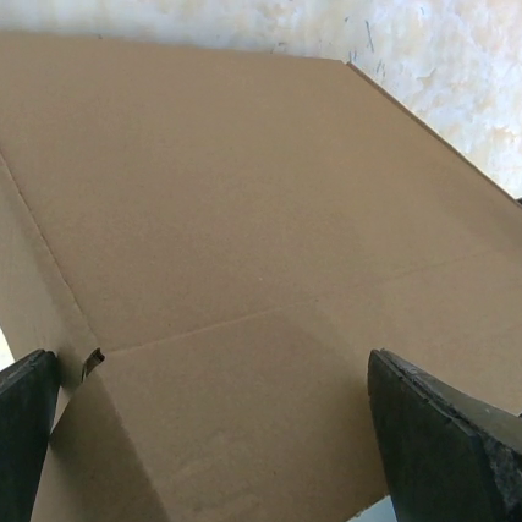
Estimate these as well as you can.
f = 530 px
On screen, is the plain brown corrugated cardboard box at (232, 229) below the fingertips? No
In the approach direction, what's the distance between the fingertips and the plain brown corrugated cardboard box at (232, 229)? Approximately 5.3 cm
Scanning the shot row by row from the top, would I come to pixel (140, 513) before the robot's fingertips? No
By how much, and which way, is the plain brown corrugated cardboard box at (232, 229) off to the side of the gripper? Right 0.6 cm
